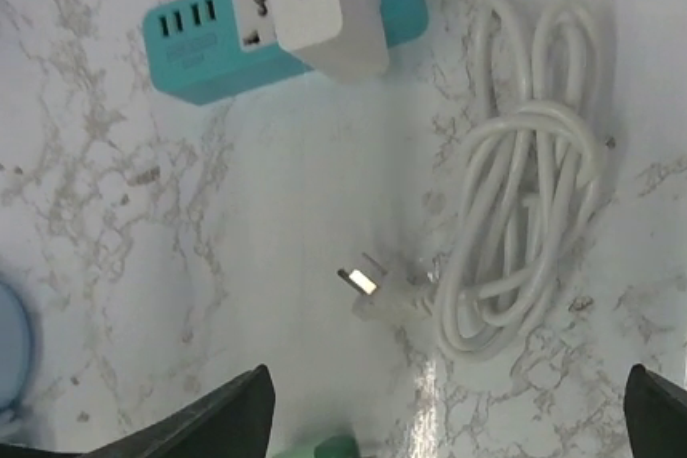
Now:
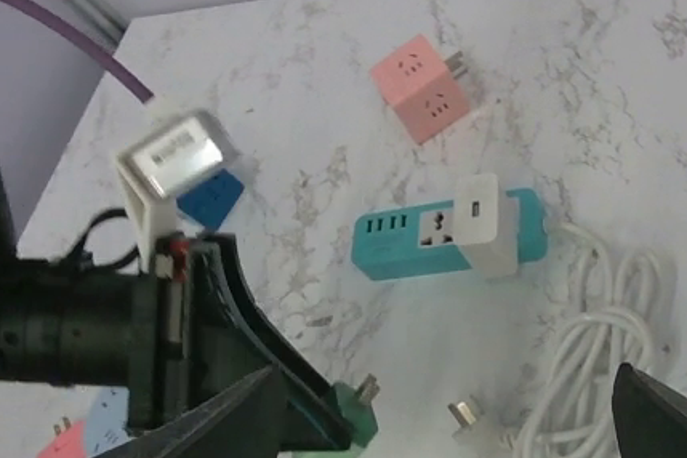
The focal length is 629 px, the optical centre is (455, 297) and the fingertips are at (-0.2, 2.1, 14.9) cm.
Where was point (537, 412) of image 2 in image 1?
[455, 264]
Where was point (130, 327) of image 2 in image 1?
out of view
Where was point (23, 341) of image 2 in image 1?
out of view
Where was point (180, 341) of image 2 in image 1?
out of view
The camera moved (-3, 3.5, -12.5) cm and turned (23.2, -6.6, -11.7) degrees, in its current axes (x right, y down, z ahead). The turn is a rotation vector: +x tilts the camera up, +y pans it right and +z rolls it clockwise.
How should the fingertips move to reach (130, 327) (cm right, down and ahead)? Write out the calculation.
Same point in image 1: out of view, so can't triangulate
Depth by eye ≈ 28.3 cm
Right of the camera = (x - centre x) * depth / focal length = (130 - 455) * 28.3 / 629 = -14.6 cm
Down from the camera = (y - centre y) * depth / focal length = (327 - 297) * 28.3 / 629 = 1.3 cm
Offset = (right, down, depth) - fingertips = (-14.6, 1.3, 28.3) - (-0.2, 2.1, 14.9) = (-14.4, -0.8, 13.4) cm
Between the fingers? no
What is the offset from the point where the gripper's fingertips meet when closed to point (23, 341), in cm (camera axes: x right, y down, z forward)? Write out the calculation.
Same point in image 1: out of view, so can't triangulate
Depth by eye ≈ 27.5 cm
Right of the camera ≈ -19.1 cm
Down from the camera ≈ 2.0 cm
Offset = (right, down, depth) - fingertips = (-19.1, 2.0, 27.5) - (-0.2, 2.1, 14.9) = (-18.9, -0.1, 12.6) cm
Between the fingers? no
